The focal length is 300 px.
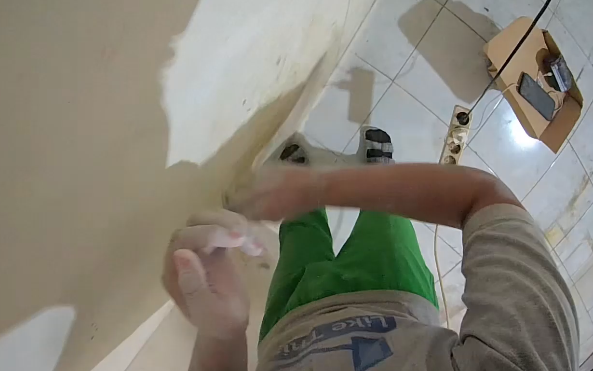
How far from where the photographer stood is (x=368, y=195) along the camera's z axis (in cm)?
37.3

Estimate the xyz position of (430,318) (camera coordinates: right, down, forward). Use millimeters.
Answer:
(231, 211, 424)

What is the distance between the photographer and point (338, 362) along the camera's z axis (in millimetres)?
273

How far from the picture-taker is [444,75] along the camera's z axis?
0.936 m

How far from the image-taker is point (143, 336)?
72.4 cm

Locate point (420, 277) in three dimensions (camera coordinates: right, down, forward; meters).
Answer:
(0.237, 0.164, 0.501)

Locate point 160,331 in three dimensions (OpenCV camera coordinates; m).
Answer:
(-0.414, 0.446, 0.766)

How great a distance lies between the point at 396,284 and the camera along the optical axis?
0.477 meters

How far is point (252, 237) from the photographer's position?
22.6 centimetres

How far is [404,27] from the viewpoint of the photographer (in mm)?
940

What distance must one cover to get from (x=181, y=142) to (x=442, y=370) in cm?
30.4

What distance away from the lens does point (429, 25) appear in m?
0.899

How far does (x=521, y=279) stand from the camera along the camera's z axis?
7.39 inches
